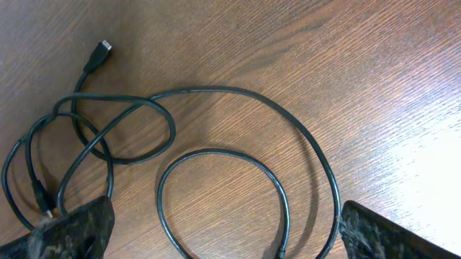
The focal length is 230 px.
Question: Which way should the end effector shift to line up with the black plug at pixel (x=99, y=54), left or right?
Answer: left

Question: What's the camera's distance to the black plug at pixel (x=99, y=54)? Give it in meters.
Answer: roughly 0.258 m

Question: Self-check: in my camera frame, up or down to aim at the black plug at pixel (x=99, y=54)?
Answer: up

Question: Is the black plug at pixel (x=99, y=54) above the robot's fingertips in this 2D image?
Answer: yes

